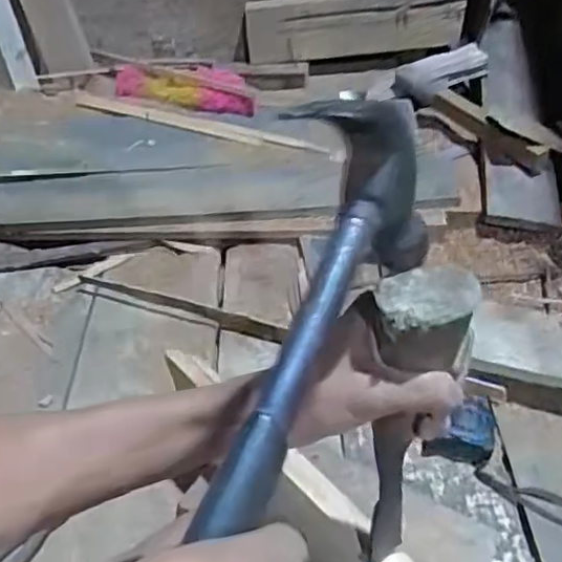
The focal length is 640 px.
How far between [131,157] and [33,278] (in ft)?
0.894

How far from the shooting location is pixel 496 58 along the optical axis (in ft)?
4.548

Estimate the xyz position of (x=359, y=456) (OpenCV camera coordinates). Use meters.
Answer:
(0.089, 0.203, 0.744)

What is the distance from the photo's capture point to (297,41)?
124.7cm

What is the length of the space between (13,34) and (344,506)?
1191 mm

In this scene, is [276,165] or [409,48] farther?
[409,48]

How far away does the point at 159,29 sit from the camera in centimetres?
128.6

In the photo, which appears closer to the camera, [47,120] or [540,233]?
[540,233]

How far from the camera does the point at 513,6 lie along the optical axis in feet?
4.311

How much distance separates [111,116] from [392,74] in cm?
51.3

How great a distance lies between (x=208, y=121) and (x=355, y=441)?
2.090 feet

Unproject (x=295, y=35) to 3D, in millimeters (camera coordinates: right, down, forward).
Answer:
(24, -459, 1242)

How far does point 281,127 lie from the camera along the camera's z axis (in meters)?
1.104

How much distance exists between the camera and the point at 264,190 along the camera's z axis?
98.0 cm

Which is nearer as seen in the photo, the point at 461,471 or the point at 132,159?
the point at 461,471

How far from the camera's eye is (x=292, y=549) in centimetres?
21.9

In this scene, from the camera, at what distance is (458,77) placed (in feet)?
3.872

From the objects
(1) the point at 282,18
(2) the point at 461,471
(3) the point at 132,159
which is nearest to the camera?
(2) the point at 461,471

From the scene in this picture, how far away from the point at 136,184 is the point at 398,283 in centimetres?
81.5

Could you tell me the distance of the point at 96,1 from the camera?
50.52 inches

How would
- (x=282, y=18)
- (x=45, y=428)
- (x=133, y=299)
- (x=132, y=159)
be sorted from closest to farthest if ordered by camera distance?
(x=45, y=428)
(x=133, y=299)
(x=132, y=159)
(x=282, y=18)

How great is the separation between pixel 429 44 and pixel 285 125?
0.352m

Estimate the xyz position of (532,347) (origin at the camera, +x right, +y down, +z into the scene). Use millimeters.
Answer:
(292, 79, 781)
